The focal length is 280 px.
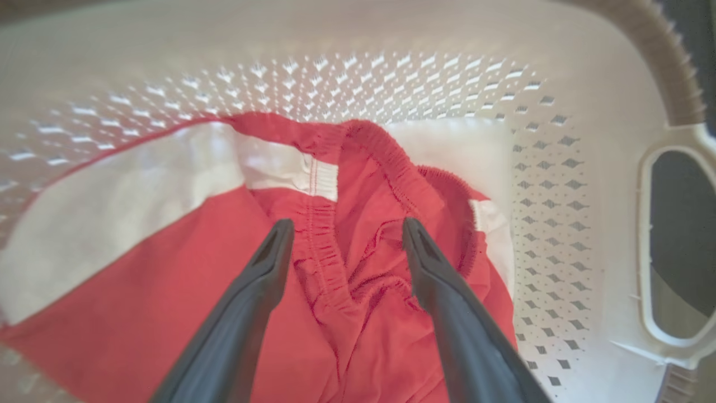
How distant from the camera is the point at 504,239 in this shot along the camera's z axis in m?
0.19

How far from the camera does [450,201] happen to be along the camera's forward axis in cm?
17.7

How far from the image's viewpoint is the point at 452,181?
177 millimetres

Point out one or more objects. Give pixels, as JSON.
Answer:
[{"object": "basket", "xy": [588, 252]}, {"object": "red shorts", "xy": [167, 268]}]
